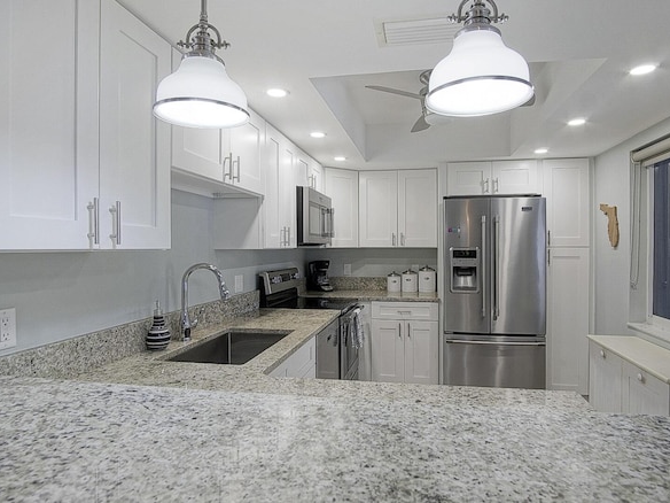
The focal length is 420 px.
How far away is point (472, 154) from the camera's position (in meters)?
3.78

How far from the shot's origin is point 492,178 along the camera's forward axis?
12.8ft

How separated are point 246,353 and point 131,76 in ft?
5.32

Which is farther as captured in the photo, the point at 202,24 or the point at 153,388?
the point at 202,24

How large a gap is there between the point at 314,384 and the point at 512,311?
268 cm

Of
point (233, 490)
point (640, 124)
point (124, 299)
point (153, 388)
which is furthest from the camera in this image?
point (640, 124)

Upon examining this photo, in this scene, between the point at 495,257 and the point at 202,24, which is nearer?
the point at 202,24

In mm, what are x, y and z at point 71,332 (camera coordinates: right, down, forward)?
(-976, 300, 1584)

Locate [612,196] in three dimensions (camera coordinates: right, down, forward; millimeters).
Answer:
(2273, -447, 3387)

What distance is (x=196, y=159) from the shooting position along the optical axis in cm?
187

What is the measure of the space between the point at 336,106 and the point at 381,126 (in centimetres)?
144

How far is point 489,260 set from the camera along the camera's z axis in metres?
3.63

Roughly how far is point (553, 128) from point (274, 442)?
293 cm

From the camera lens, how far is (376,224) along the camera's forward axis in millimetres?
4350

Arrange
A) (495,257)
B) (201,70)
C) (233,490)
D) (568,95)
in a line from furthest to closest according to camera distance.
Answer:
1. (495,257)
2. (568,95)
3. (201,70)
4. (233,490)

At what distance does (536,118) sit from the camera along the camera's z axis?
9.42 feet

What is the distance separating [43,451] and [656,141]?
3.59 m

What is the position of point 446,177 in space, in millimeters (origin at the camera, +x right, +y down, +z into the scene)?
(1083, -715, 4033)

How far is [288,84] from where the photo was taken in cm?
210

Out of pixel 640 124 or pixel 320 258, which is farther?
pixel 320 258

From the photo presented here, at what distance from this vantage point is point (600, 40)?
1.60 m

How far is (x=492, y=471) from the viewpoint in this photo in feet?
1.70

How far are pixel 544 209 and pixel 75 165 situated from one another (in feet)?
11.4
